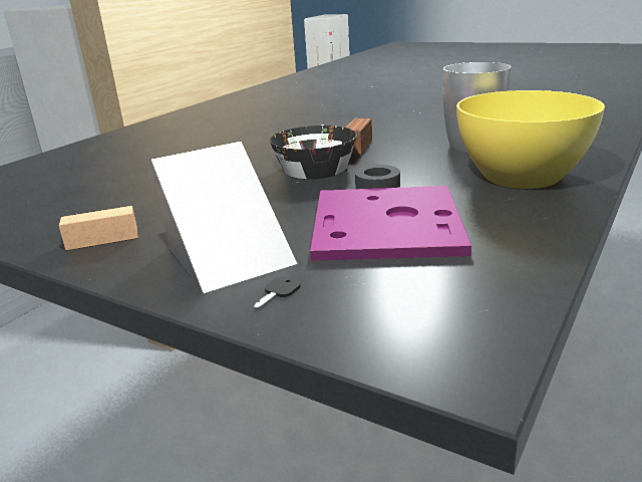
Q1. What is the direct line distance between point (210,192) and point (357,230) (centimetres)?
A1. 14 cm

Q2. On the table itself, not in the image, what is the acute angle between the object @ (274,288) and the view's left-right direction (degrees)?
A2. 57 degrees

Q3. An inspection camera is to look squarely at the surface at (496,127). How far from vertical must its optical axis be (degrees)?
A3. 86 degrees

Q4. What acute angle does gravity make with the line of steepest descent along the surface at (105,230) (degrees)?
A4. 0 degrees

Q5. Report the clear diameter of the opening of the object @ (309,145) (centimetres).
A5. 11 cm

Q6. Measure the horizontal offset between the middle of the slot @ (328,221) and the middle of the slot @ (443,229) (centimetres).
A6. 11 cm

